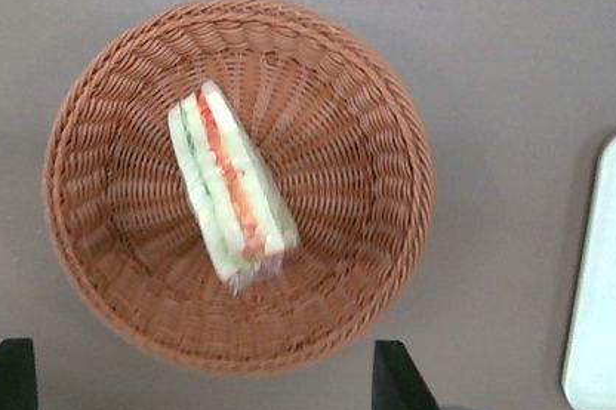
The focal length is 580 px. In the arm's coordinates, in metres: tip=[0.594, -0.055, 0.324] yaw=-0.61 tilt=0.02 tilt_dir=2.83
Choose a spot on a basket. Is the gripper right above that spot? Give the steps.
Basket: pixel (105, 246)
Going straight down, the gripper lands at: (238, 185)
Gap right in the picture ≈ -0.113 m
Gap up in the picture ≈ -0.068 m
Picture right, in the arm's axes = (cos(yaw), sin(yaw)) = (cos(-0.61), sin(-0.61)) = (0.820, -0.573)
Picture up, in the arm's axes = (-sin(yaw), cos(yaw)) = (0.573, 0.820)
Move = gap right · picture right + gap up · picture up = -0.113 · (0.820, -0.573) + (-0.068) · (0.573, 0.820) = (-0.132, 0.009) m
Goal = tip + move = (0.594, -0.055) + (-0.132, 0.009) = (0.462, -0.046) m
Distance to move = √((-0.132)² + 0.009²) = 0.132 m
Lined up (within 0.02 m)? 0.132 ≥ 0.02, so no
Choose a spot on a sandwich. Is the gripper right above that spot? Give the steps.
Sandwich: pixel (225, 191)
Going straight down, the gripper lands at: (238, 185)
Gap right in the picture ≈ -0.008 m
Gap up in the picture ≈ -0.004 m
Picture right, in the arm's axes = (cos(yaw), sin(yaw)) = (cos(-0.61), sin(-0.61)) = (0.820, -0.573)
Picture up, in the arm's axes = (-sin(yaw), cos(yaw)) = (0.573, 0.820)
Move = gap right · picture right + gap up · picture up = -0.008 · (0.820, -0.573) + (-0.004) · (0.573, 0.820) = (-0.009, 0.001) m
Goal = tip + move = (0.594, -0.055) + (-0.009, 0.001) = (0.585, -0.054) m
Distance to move = √((-0.009)² + 0.001²) = 0.009 m
Lined up (within 0.02 m)? 0.009 < 0.02, so yes
